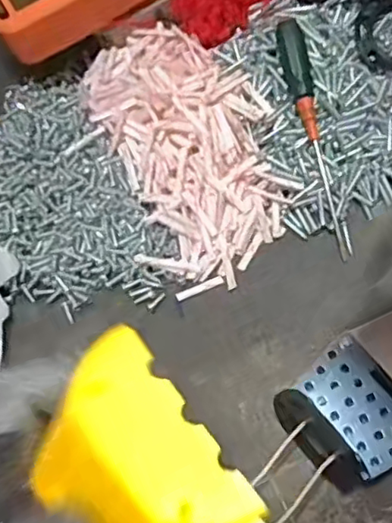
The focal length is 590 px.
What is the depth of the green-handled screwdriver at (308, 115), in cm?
36.5
